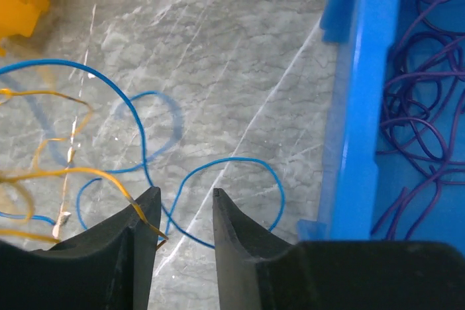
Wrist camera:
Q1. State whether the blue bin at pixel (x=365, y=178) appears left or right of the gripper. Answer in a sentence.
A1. That's right.

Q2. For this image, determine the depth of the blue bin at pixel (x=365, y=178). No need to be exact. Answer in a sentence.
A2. The depth is 0.09 m.

